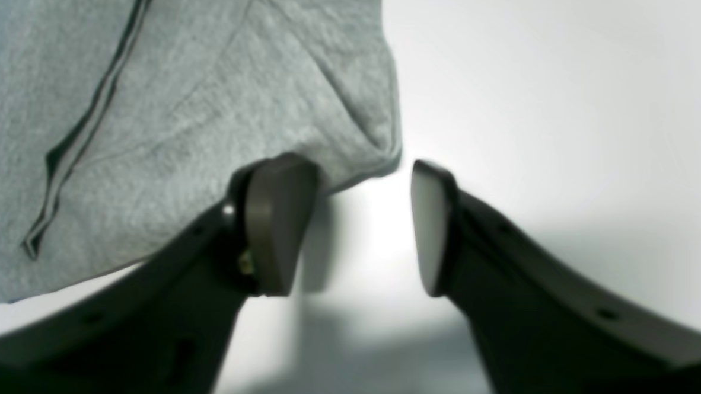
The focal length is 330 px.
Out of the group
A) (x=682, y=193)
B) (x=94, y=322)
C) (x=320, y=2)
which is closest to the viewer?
(x=94, y=322)

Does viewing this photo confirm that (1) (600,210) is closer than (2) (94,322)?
No

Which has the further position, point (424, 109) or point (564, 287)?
point (424, 109)

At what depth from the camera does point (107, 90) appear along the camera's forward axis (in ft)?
0.442

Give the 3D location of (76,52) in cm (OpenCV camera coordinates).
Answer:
(-12.0, -6.4, 14.3)

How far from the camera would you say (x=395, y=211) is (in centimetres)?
11.1

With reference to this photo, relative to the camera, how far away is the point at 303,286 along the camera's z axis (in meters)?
0.118

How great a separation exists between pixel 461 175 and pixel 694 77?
0.229 ft

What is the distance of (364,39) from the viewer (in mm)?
115

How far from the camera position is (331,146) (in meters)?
0.106

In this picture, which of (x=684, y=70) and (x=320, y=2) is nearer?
(x=684, y=70)

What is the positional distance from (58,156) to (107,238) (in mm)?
45

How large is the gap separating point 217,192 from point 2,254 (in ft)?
0.341

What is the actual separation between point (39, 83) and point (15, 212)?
0.059m

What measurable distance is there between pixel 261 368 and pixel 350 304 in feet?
0.141

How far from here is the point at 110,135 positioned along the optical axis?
0.431ft

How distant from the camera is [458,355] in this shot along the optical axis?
0.340ft

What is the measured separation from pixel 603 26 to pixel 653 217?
2.32 inches

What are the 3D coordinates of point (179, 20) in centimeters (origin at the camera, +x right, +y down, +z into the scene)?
(-7.0, -7.2, 13.3)

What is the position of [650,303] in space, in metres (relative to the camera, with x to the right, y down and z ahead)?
(0.086, 0.030, 0.091)

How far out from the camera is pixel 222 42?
5.02 inches

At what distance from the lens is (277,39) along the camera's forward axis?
121 millimetres

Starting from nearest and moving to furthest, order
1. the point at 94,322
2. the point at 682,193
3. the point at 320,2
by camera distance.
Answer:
the point at 94,322 → the point at 682,193 → the point at 320,2
